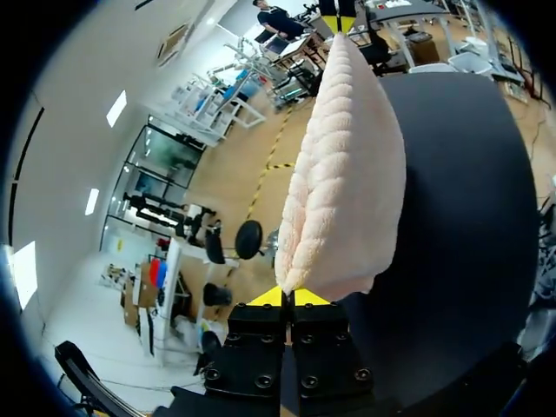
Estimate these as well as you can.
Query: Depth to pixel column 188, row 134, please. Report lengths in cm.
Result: 328.1 cm
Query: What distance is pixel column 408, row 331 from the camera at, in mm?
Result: 243 mm
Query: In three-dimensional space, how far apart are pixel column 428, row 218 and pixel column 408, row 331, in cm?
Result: 23.1 cm
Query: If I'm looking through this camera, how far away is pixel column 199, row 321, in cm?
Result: 157.6 cm
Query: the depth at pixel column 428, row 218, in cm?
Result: 29.5 cm
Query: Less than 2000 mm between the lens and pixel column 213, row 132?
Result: No
